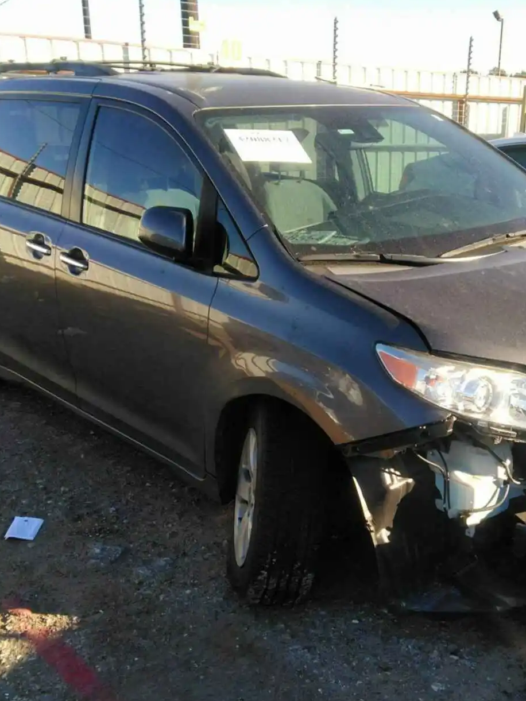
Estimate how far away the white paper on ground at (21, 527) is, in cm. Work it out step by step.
Edges: (4, 538), (43, 521)
Real size ≈ 19.0 cm
Size in the image = √((43 − 4)² + (538 − 521)²) = 43 px
Focal length ≈ 840 px
Depth = focal length × real size / size in the image = 840 × 19.0 / 43 = 371.2 cm
